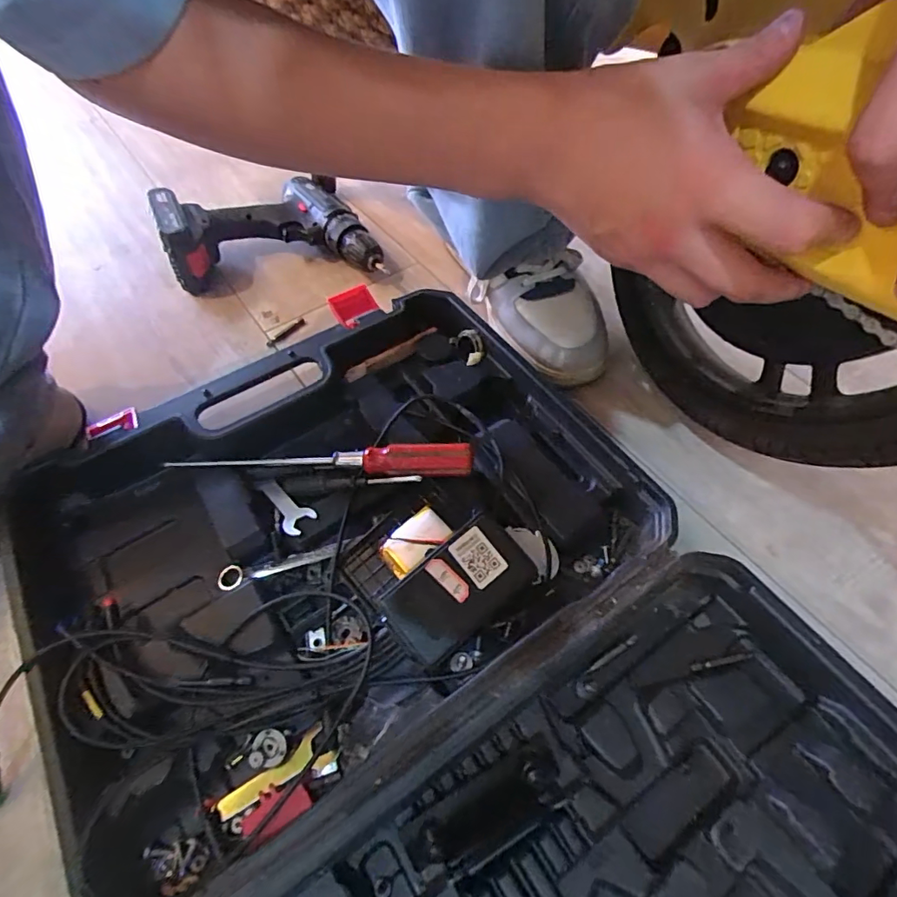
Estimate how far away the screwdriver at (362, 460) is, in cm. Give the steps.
Edge pixels: (164, 464), (473, 462)
Real size across the view ~ 24.3 cm
Apparent size = sqrt((473 - 164)**2 + (464 - 462)**2) = 309 px
Focal length ~ 510 px
Depth = focal length * real size / apparent size = 510 * 24.3 / 309 = 40.1 cm
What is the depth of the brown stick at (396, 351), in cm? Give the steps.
Edge pixels: (344, 378), (436, 331)
Real size across the view ~ 10.1 cm
Apparent size = sqrt((436 - 344)**2 + (378 - 331)**2) = 103 px
Depth = focal length * real size / apparent size = 510 * 10.1 / 103 = 50.0 cm
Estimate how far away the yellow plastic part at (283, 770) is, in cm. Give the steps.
Edge pixels: (216, 811), (320, 730)
Real size across the view ~ 8.1 cm
Apparent size = sqrt((320 - 216)**2 + (811 - 730)**2) = 132 px
Depth = focal length * real size / apparent size = 510 * 8.1 / 132 = 31.3 cm
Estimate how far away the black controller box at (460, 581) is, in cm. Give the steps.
Edge pixels: (399, 641), (514, 541)
Real size across the view ~ 10.4 cm
Apparent size = sqrt((514 - 399)**2 + (641 - 541)**2) = 152 px
Depth = focal length * real size / apparent size = 510 * 10.4 / 152 = 34.9 cm
